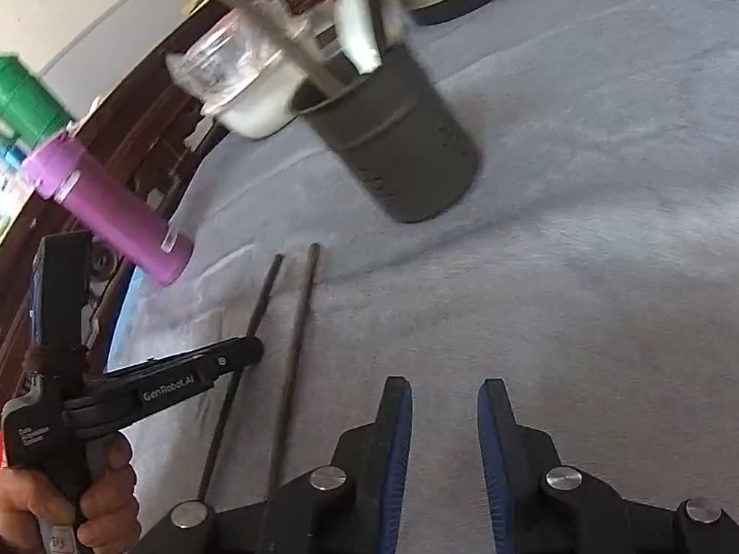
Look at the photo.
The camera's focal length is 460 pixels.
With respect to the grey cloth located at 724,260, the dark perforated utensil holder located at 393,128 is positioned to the left in the frame.
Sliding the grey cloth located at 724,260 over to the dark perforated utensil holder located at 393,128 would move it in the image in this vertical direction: up.
